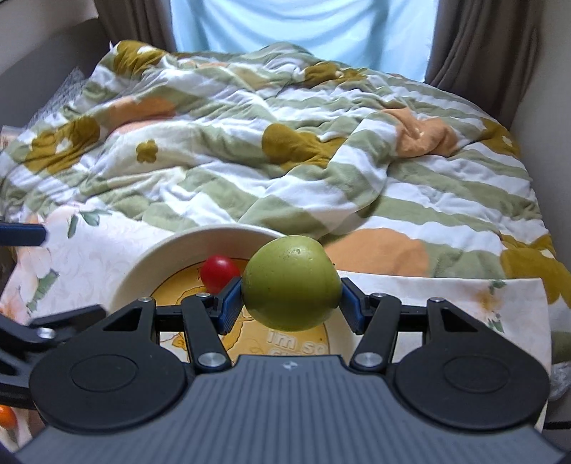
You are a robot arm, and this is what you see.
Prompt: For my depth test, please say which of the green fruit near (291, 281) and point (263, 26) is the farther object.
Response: Point (263, 26), it's more distant.

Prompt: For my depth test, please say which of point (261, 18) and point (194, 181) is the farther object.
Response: Point (261, 18), it's more distant.

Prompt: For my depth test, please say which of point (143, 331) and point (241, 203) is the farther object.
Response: Point (241, 203), it's more distant.

